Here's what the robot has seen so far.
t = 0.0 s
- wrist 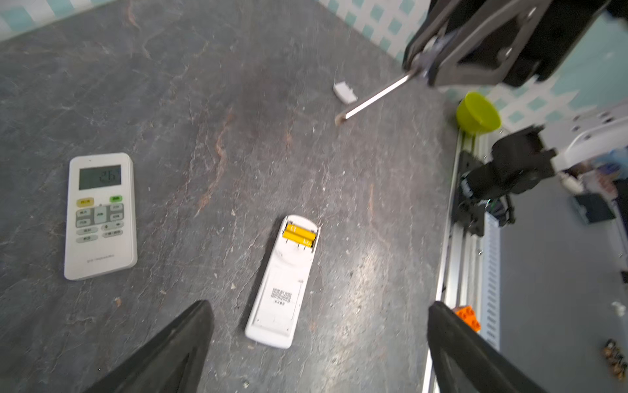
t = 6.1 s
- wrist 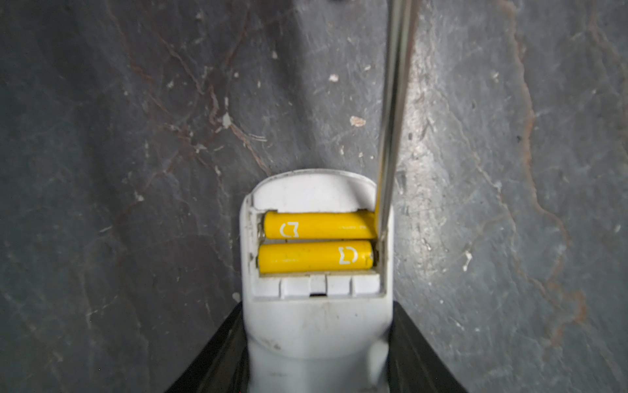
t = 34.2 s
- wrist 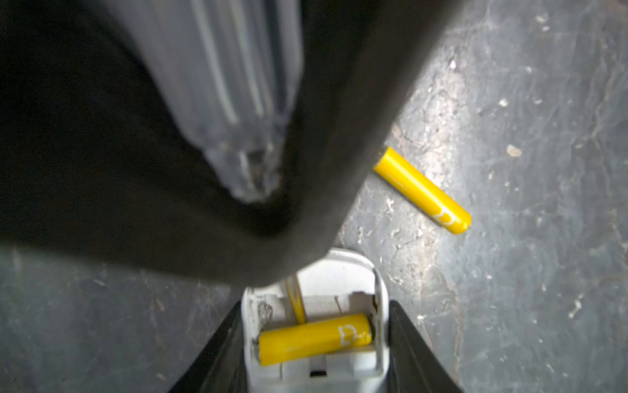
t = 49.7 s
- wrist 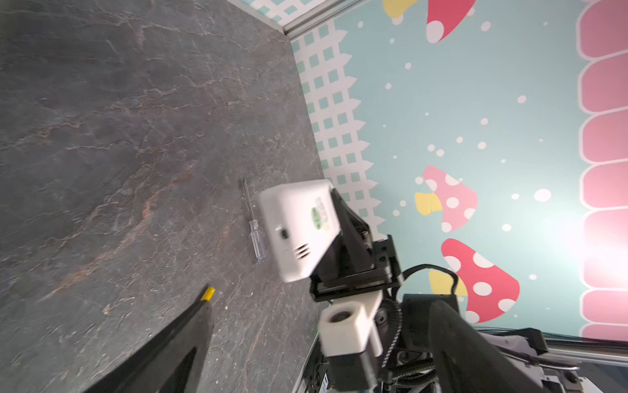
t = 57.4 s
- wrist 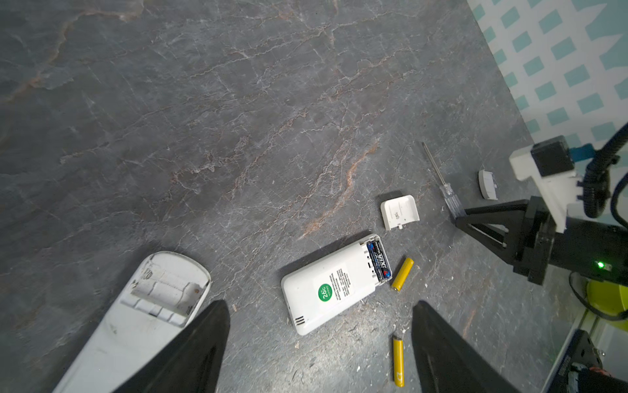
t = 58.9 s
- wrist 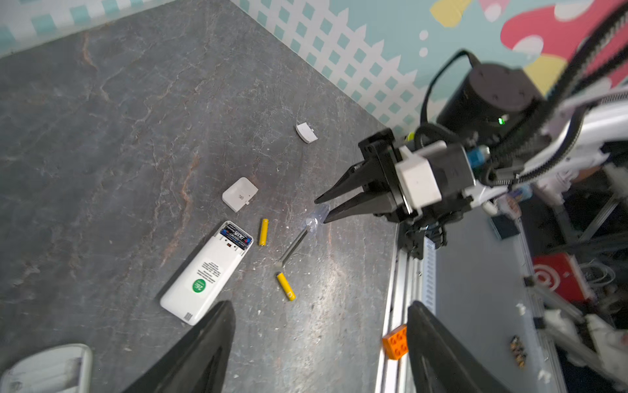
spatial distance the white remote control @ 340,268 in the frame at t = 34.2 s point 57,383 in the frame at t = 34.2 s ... 6 inches
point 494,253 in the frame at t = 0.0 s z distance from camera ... 17 inches
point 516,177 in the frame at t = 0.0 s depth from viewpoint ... 15 inches
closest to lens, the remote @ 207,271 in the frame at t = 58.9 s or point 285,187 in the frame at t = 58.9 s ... the remote @ 207,271 in the frame at t = 58.9 s
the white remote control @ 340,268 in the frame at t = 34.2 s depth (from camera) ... 3 inches
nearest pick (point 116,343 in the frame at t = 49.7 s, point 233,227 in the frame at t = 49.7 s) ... point 116,343 in the frame at t = 49.7 s
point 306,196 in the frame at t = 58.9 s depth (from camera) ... 18 inches
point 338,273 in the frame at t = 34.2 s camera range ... 3 inches
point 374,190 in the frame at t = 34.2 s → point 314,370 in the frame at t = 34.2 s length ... 3 inches
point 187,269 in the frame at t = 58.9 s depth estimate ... 11 inches
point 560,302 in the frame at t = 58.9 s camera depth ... 27 inches
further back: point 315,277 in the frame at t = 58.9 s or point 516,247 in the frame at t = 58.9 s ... point 516,247 in the frame at t = 58.9 s
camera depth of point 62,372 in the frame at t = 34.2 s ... 4 inches
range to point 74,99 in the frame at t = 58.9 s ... 13 inches
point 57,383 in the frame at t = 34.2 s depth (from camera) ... 4 inches
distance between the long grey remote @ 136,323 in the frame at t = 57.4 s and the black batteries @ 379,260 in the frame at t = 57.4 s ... 9 inches
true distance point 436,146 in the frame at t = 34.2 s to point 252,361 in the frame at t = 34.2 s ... 4 inches
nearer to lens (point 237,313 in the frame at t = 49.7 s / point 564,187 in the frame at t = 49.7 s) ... point 237,313 in the frame at t = 49.7 s
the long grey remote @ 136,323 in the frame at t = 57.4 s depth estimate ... 6 inches
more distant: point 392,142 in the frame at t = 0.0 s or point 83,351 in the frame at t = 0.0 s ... point 392,142 in the frame at t = 0.0 s
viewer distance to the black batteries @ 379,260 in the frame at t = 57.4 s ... 10 inches
